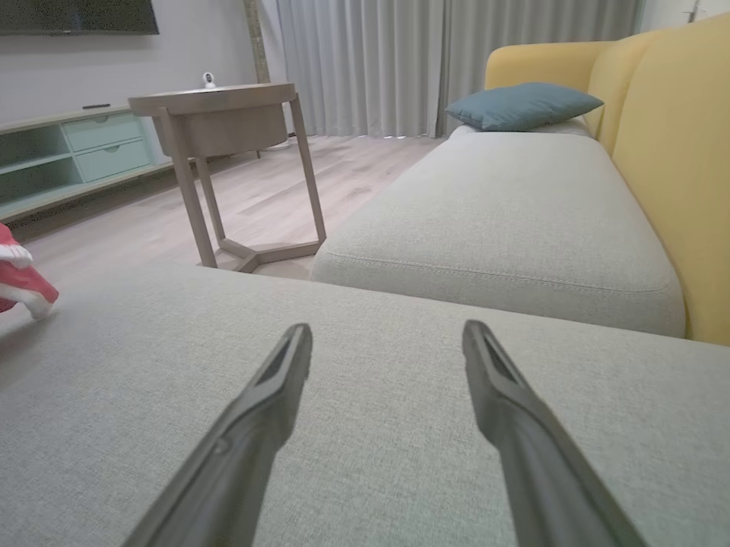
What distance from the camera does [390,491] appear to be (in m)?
0.199

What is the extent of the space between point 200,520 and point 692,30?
1.186m

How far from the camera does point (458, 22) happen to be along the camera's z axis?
317.0 centimetres

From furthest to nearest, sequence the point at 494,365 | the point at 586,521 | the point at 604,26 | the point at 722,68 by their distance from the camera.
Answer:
the point at 604,26 → the point at 722,68 → the point at 494,365 → the point at 586,521

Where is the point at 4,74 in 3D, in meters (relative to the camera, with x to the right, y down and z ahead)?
(-1.792, -0.996, 1.918)

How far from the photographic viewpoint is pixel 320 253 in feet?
2.110

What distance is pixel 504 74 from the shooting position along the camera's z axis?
8.080 feet

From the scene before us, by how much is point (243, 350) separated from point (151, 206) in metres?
2.203

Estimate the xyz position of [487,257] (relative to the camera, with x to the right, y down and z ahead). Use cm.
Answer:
(17.6, -2.2, 53.7)

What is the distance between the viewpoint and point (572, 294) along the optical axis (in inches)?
18.83

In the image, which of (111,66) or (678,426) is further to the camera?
(111,66)

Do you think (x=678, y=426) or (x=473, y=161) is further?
(x=473, y=161)

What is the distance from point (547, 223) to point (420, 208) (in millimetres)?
215

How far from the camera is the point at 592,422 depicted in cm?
22.7

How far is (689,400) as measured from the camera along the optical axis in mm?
238

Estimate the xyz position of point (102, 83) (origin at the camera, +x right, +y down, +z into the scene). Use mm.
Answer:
(-1580, -1141, 2360)

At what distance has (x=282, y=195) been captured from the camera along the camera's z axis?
2182 millimetres

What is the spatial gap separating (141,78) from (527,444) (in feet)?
10.520

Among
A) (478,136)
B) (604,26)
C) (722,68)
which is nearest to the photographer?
(722,68)

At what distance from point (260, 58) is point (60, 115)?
5.968 feet

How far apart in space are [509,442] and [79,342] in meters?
0.433

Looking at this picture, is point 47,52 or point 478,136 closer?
point 478,136

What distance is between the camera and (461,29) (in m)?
3.188
